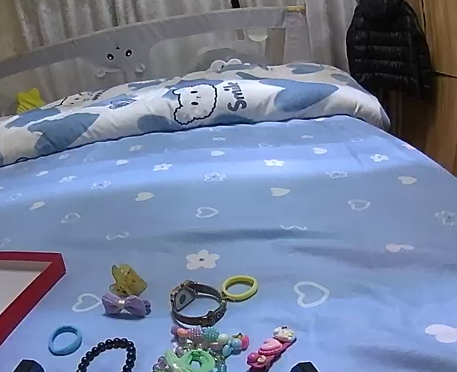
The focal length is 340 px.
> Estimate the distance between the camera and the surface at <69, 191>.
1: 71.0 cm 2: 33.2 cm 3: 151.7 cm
1: 71.0 cm
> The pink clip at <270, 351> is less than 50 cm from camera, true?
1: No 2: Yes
2: Yes
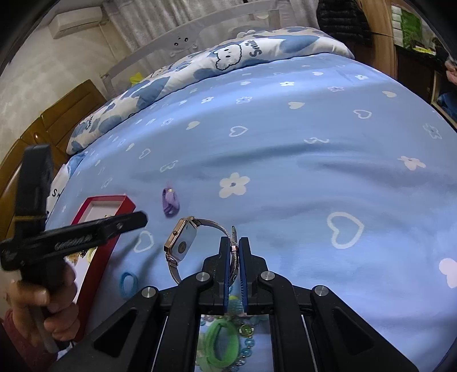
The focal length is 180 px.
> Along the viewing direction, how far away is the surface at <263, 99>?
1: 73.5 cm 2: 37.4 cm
2: 37.4 cm
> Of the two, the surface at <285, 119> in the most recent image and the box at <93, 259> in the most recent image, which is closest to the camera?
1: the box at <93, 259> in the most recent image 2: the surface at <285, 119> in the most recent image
1: the box at <93, 259> in the most recent image
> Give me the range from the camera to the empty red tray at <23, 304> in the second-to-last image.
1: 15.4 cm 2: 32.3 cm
2: 32.3 cm
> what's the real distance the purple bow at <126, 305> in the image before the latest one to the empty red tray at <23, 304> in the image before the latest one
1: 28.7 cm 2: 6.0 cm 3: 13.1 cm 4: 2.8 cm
3: 13.1 cm
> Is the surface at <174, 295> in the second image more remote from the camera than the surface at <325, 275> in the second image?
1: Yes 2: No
2: No
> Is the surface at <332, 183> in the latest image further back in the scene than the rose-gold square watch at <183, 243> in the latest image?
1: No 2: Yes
2: Yes
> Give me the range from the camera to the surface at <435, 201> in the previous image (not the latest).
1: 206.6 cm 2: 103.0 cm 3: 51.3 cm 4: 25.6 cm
3: 51.3 cm
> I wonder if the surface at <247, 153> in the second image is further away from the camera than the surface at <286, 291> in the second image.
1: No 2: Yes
2: Yes
